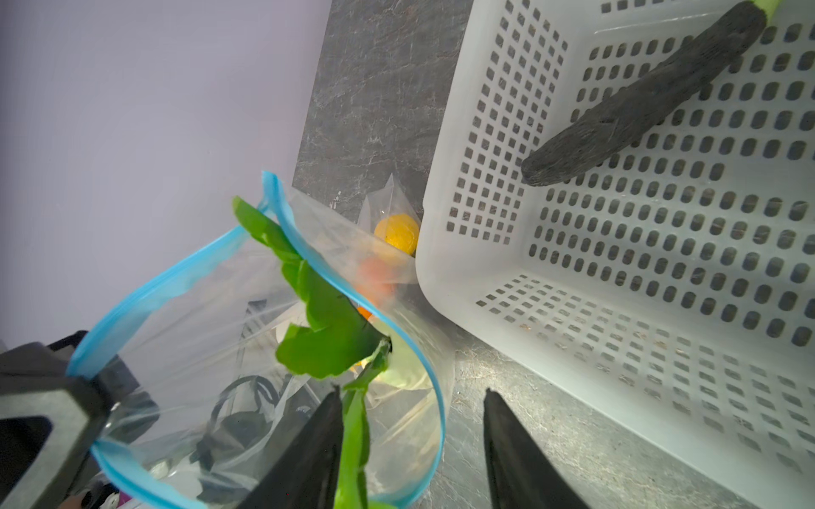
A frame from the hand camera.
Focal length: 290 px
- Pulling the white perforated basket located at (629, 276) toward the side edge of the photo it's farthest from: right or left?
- left
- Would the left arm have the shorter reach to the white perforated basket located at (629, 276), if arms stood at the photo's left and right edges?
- no
